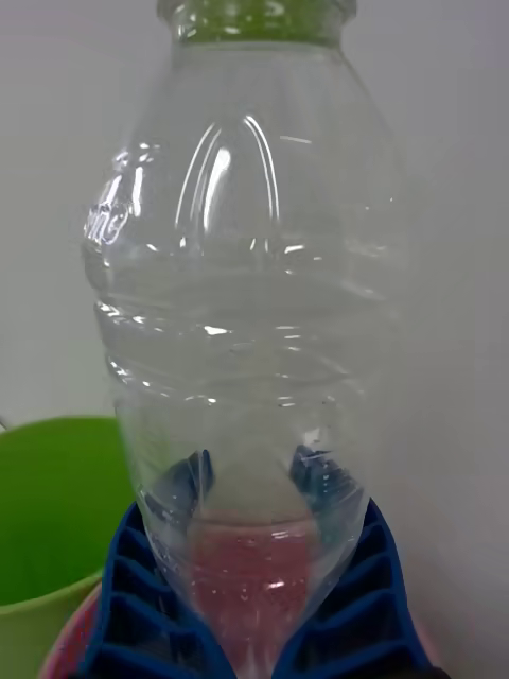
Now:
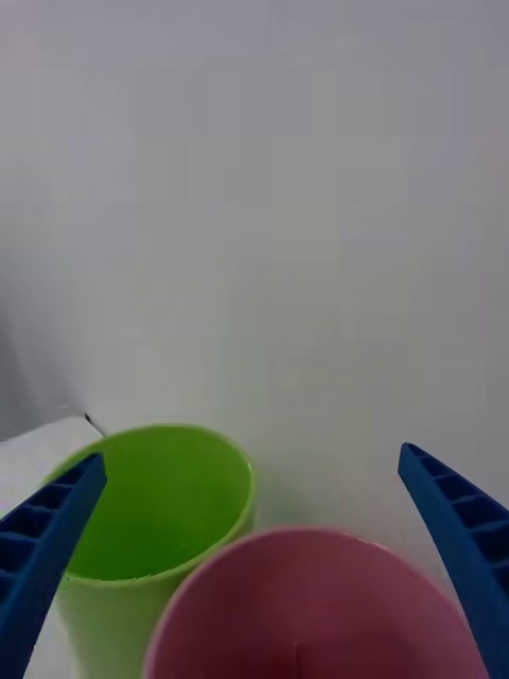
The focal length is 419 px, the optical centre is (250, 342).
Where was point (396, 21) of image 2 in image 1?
out of view
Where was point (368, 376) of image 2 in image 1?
[296, 356]
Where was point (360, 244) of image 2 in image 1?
[288, 210]
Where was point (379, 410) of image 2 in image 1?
[307, 393]
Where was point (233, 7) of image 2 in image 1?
out of view
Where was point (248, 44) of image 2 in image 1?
out of view
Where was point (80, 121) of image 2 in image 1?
out of view
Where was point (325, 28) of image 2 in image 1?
out of view
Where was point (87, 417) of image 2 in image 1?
out of view
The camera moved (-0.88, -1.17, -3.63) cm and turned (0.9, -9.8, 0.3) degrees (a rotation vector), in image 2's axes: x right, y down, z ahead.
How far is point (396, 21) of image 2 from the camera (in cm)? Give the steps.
Match in image 1: out of view, so can't triangulate
Depth ~ 25.2 cm
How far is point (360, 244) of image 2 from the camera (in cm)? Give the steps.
Match in image 1: (288, 210)
Lens distortion: small
Corrected for the turn = (288, 210) rotated by (-0.9, 9.8, -0.3) degrees = (361, 213)
Shift in y = 213 - 244 = -31 px
Pixels from centre = 213 - 342 = -129 px
Depth = (focal length * move down - pixels from centre * move ahead) / shift = (419 * (-1.17) - (-129) * (-3.63)) / (-31) = (-490.23 - 468.27) / (-31) = -958.5 / (-31) = 30.9 cm
